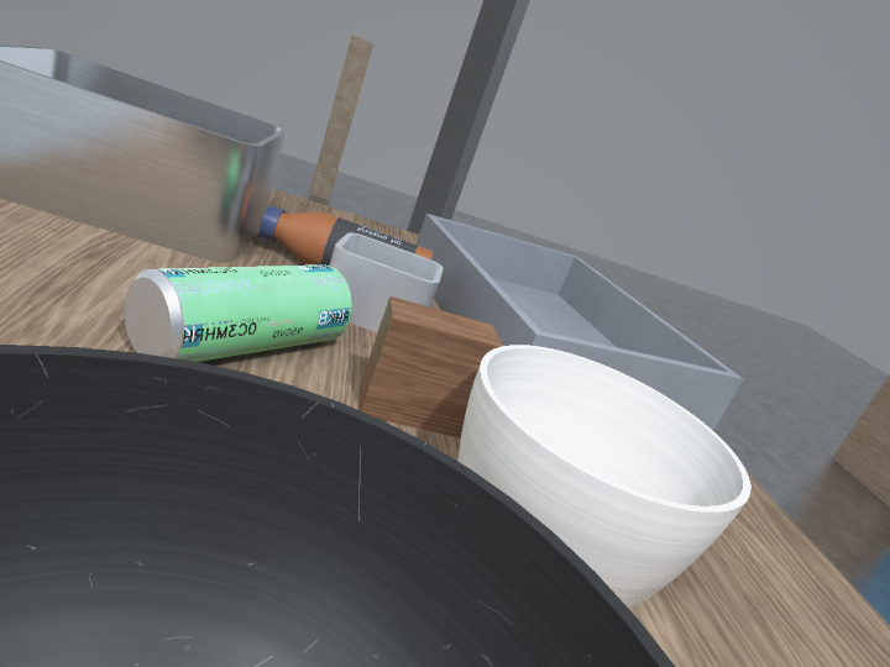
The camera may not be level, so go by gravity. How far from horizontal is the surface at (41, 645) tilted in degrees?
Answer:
40
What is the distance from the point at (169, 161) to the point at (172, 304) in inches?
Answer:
8.0
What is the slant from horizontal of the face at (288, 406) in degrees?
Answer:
89
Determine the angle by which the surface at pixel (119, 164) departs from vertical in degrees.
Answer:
0
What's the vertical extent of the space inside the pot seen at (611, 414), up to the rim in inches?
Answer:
2.6
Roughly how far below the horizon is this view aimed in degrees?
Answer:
21
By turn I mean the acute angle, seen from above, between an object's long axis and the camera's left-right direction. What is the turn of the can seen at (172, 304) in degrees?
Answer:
53
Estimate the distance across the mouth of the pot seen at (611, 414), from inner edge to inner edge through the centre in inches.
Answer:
5.3
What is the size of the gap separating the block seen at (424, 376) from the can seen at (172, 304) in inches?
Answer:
1.5
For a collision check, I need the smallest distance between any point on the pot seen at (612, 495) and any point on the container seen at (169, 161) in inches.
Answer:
10.5
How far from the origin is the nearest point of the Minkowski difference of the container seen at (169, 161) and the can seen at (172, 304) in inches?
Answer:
3.9
